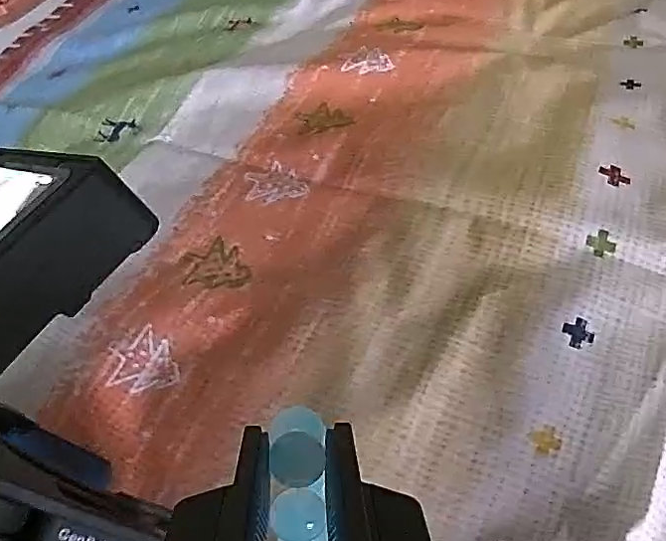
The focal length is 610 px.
Prompt: Figure out whether the point at 209,444 or the point at 327,58 is nearer the camera.
Response: the point at 209,444

Prompt: Figure out whether the point at 27,522 or the point at 552,223 is nearer the camera.
Response: the point at 27,522

Prompt: Figure out whether the point at 196,472 or the point at 19,370 is nearer the camera.
Response: the point at 196,472

Prompt: Range to the point at 313,382, in inches?
Response: 11.0 inches

